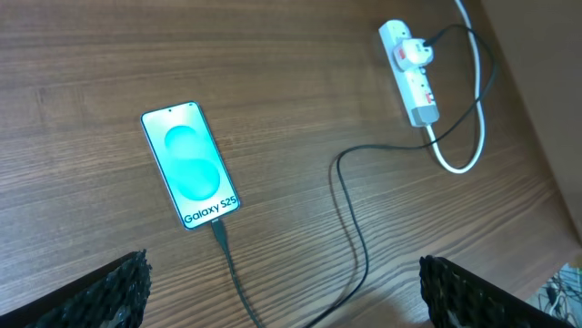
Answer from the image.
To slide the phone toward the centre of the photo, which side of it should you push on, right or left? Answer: left
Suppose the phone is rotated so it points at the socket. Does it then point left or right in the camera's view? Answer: right
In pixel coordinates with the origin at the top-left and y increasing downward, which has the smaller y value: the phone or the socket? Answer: the socket
